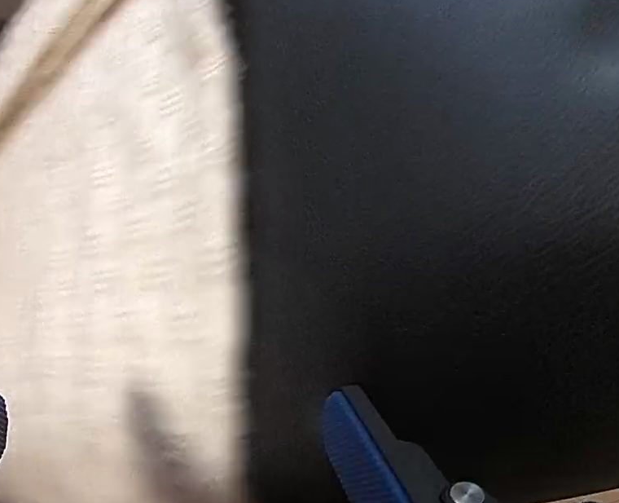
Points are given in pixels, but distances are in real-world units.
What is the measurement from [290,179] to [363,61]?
4.4 cm

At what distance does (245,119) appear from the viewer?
0.175 metres

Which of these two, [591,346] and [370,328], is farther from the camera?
[370,328]

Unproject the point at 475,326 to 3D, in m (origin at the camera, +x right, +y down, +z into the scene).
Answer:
(0.039, 0.017, 0.111)

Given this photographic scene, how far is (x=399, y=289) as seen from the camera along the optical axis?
12.5 cm

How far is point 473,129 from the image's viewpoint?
0.398ft

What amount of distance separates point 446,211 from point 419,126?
0.084 feet

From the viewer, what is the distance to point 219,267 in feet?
0.519

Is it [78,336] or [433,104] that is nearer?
[433,104]

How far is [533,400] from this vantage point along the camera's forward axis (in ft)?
0.320

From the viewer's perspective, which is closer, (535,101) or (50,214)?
(535,101)

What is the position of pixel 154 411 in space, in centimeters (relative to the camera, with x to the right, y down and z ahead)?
(-5.0, 5.5, 15.8)

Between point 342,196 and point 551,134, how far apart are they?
0.203ft

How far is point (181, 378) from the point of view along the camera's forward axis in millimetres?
156

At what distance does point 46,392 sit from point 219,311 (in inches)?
4.50

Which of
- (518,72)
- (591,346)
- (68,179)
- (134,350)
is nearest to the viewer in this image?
(591,346)

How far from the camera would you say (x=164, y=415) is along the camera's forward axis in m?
0.156

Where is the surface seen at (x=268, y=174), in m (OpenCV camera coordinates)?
(-0.013, -0.025, 0.165)

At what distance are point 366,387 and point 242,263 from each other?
0.059m

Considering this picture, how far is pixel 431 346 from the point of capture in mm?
116

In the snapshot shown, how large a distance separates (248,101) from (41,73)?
22.1 centimetres

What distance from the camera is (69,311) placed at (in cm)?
20.3

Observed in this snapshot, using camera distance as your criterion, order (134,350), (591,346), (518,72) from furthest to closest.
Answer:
(134,350), (518,72), (591,346)
